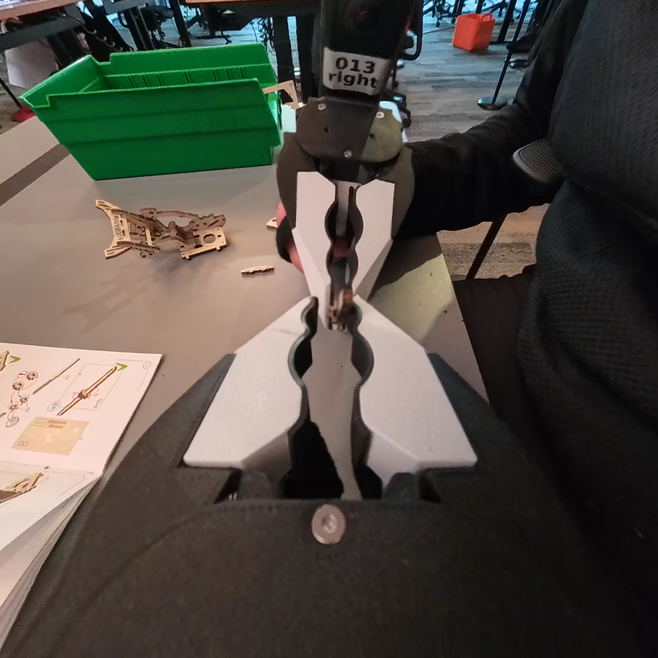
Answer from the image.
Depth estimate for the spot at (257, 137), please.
39.3 cm.
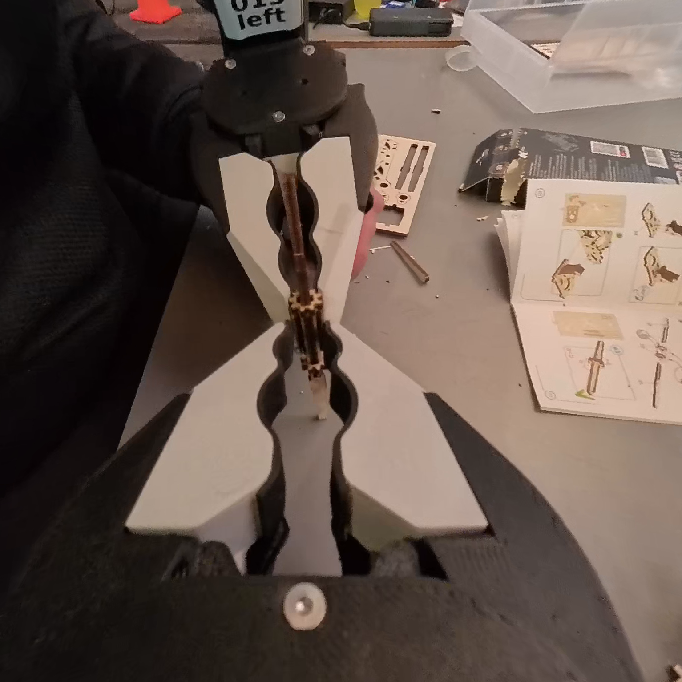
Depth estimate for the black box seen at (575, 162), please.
35.1 cm.
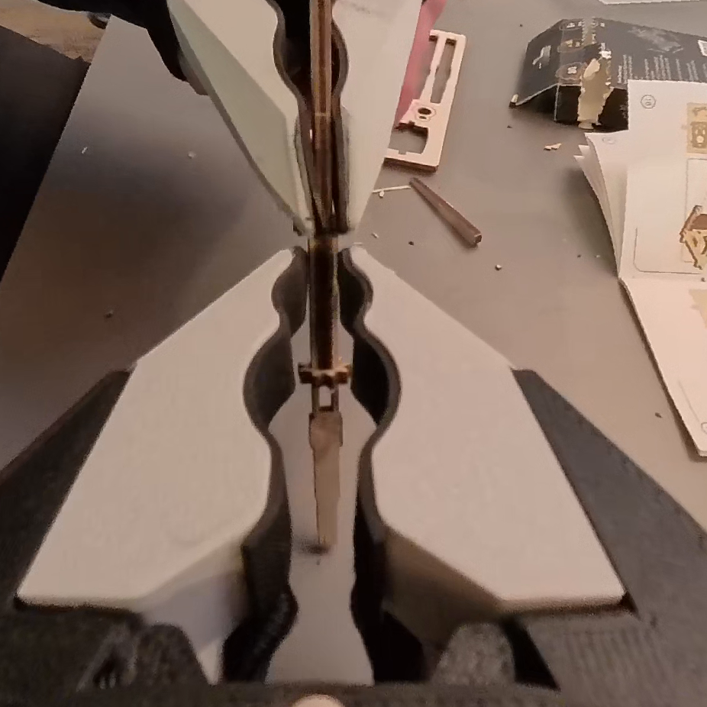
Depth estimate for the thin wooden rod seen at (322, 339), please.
14.3 cm.
